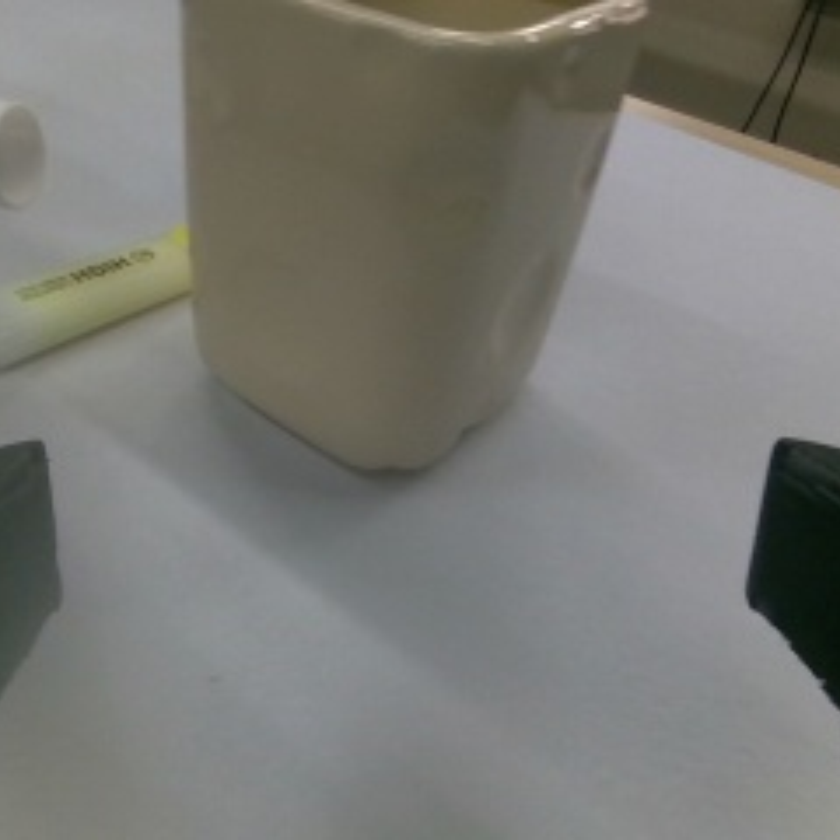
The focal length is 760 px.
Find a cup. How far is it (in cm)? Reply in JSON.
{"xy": [390, 211], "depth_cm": 14.3}
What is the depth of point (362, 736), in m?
0.15
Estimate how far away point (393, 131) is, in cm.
13.4
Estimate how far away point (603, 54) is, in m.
0.15
